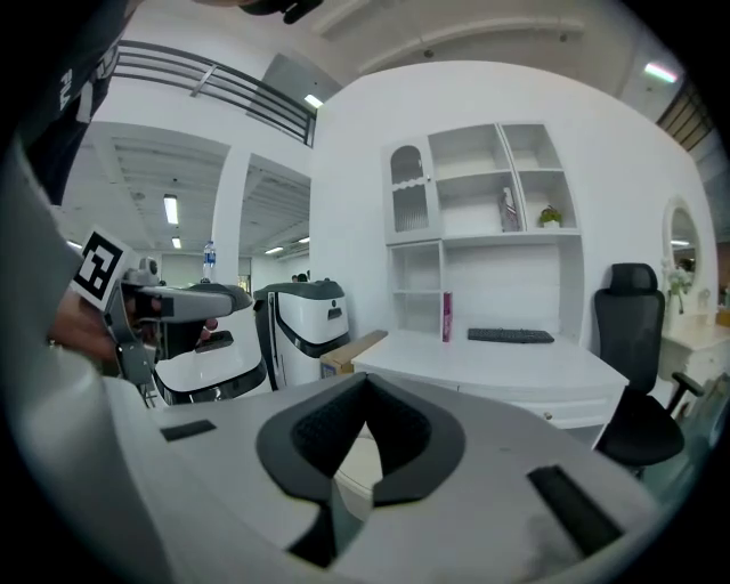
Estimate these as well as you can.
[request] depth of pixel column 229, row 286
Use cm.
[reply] 69.1 cm
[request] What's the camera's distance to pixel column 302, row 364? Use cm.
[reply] 104.4 cm
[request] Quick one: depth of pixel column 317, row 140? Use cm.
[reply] 184.0 cm
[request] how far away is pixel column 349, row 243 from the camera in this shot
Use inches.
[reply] 60.4 in
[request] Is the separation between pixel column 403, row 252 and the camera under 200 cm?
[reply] Yes
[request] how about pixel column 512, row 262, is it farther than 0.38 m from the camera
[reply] Yes
